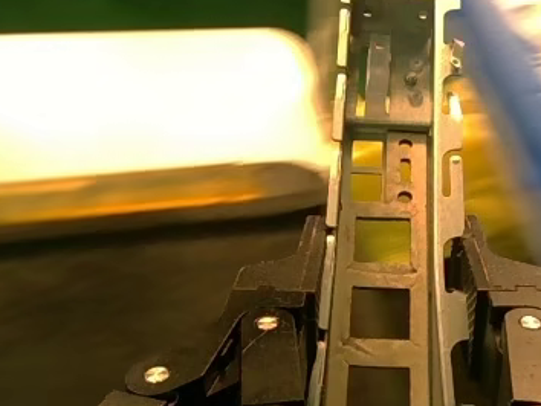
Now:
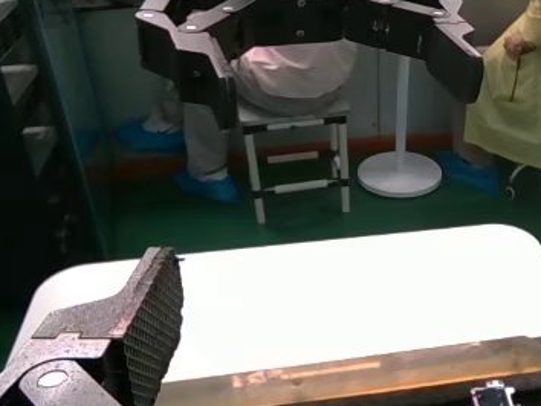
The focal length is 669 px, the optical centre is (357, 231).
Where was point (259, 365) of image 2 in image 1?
out of view
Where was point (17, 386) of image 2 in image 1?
on the gripper
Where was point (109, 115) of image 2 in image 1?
out of view
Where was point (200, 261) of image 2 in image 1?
out of view
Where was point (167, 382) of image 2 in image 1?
out of view
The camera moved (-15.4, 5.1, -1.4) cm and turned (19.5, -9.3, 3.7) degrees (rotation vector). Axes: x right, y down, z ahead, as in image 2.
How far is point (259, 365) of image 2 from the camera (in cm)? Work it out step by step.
Match in image 1: out of view, so can't triangulate
Depth ≈ 60.7 cm
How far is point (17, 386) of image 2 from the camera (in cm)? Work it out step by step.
Match in image 1: it moves with the camera, so can't triangulate
Depth ≈ 10.0 cm
